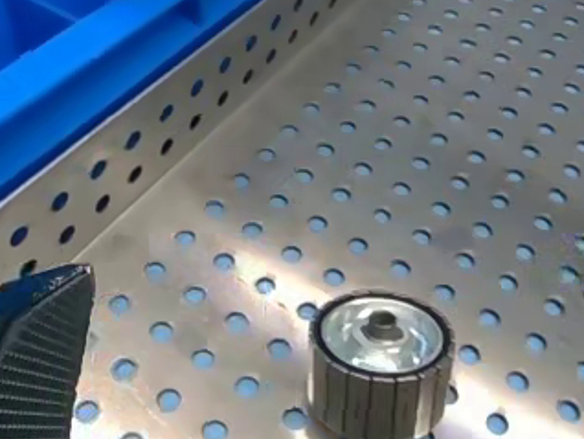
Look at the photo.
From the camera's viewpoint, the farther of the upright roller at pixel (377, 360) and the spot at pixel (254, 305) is the spot at pixel (254, 305).
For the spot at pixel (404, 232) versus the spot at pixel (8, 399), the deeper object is the spot at pixel (404, 232).
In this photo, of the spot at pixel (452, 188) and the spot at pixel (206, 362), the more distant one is the spot at pixel (452, 188).
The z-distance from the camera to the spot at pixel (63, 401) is 8.9 centimeters.
